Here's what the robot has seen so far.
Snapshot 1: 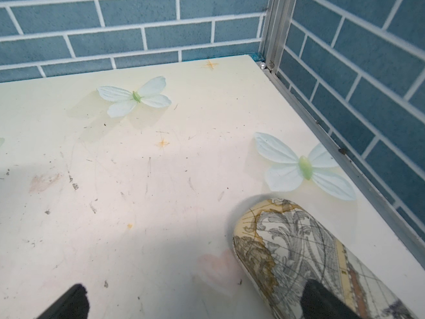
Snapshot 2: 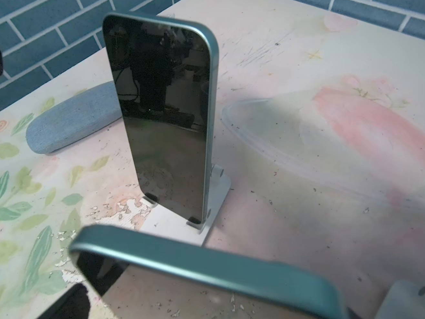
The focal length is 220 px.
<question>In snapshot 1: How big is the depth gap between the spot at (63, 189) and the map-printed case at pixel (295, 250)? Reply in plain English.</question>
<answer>0.056m behind.</answer>
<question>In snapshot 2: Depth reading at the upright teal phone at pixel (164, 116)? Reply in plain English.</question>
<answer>The depth is 0.128m.</answer>
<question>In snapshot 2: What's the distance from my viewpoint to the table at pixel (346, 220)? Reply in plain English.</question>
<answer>Around 0.225m.</answer>
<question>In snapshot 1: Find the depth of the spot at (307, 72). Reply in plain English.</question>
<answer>0.392m.</answer>
